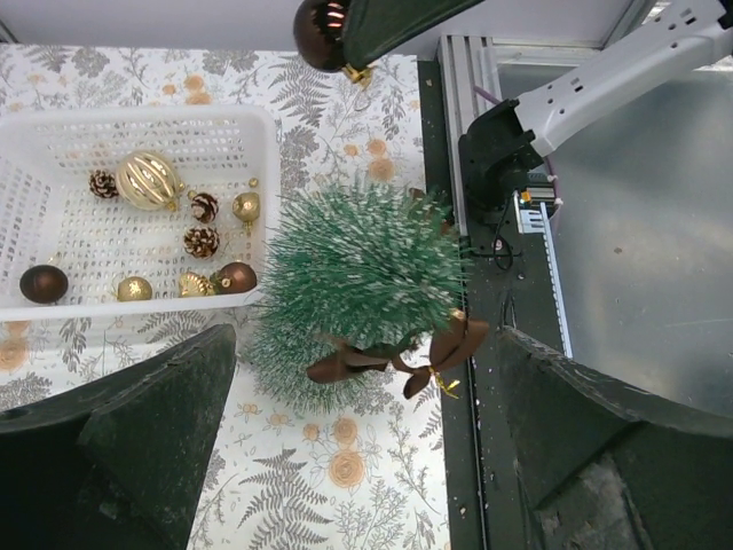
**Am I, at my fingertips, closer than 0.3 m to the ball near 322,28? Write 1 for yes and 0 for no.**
1

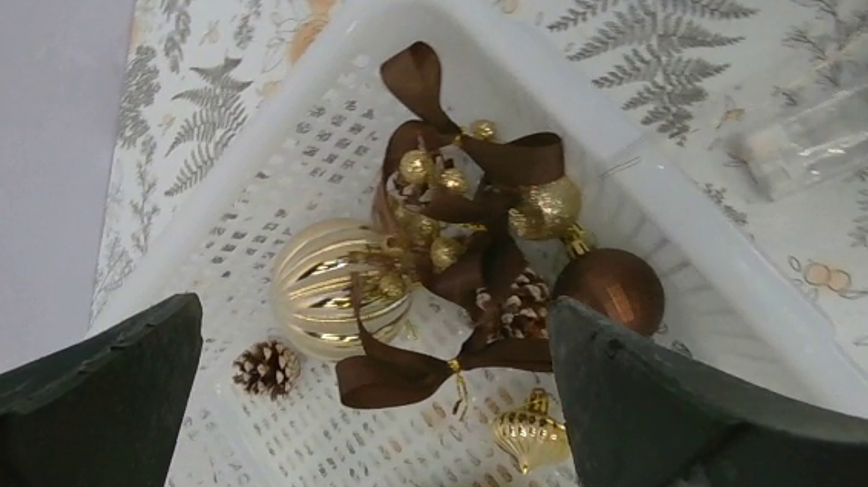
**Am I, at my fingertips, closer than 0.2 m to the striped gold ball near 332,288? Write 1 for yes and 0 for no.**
1

